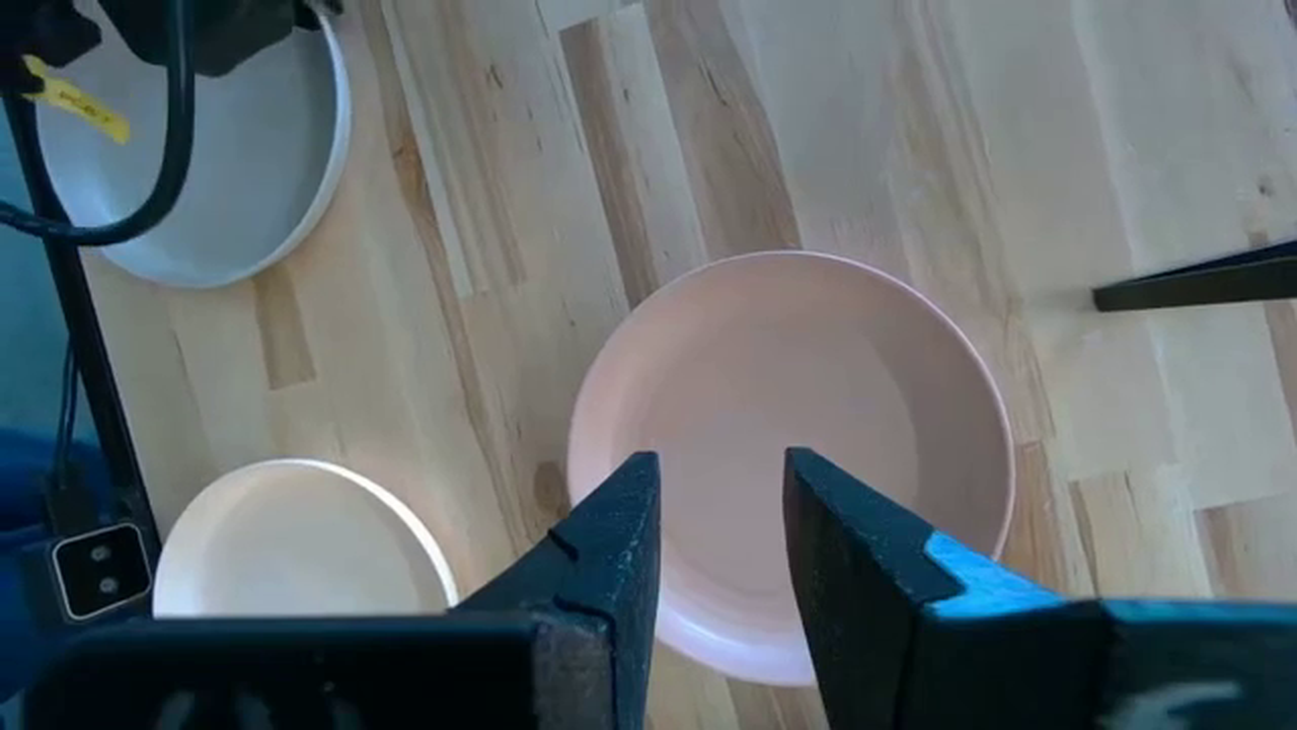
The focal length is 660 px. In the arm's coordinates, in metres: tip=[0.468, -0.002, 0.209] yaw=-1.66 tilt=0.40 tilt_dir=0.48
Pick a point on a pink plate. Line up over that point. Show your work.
Pink plate: pixel (785, 353)
Where the gripper would land: (782, 393)
Gap right in the picture ~ 0.001 m
Gap up in the picture ~ 0.019 m
Picture right, in the arm's axes = (cos(yaw), sin(yaw)) = (cos(-1.66), sin(-1.66)) = (-0.089, -0.996)
Picture up, in the arm's axes = (-sin(yaw), cos(yaw)) = (0.996, -0.089)
Move = gap right * picture right + gap up * picture up = 0.001 * (-0.089, -0.996) + 0.019 * (0.996, -0.089) = (0.019, -0.003) m
Goal = tip + move = (0.468, -0.002) + (0.019, -0.003) = (0.487, -0.005) m
Distance to move = sqrt(0.019**2 + (-0.003)**2) = 0.019 m
Lined up already (within 0.02 m)? 0.019 < 0.02, so yes
